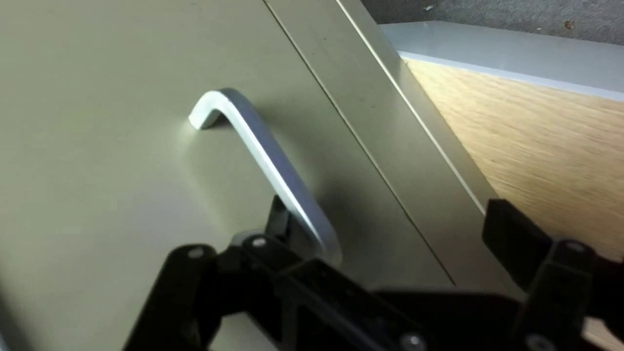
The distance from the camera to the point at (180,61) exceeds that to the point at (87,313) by 6.8 centimetres.
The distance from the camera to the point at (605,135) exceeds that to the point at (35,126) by 12.5 centimetres.
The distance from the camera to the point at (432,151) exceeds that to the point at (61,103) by 15.0 centimetres.
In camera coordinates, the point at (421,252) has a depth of 22.6 centimetres.
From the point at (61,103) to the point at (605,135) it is 32.8 centimetres.
